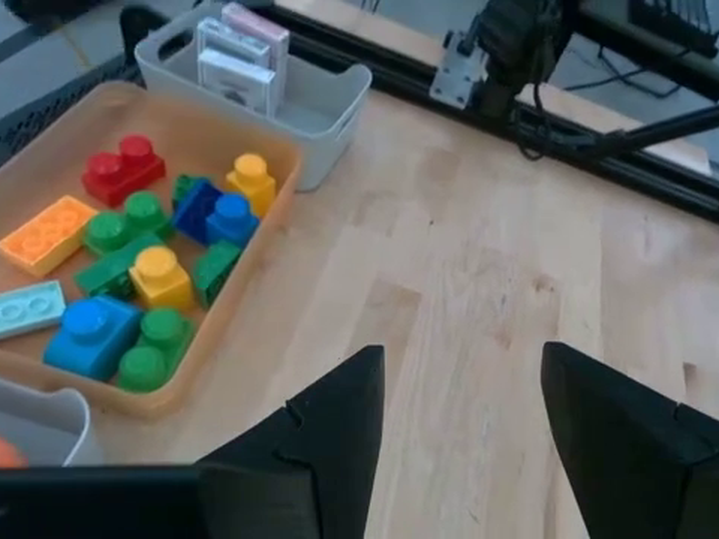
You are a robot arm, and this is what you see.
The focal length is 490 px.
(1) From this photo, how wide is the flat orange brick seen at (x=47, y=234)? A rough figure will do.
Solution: 4 centimetres
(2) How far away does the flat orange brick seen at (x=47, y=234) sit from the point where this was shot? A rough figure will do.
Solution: 37 centimetres
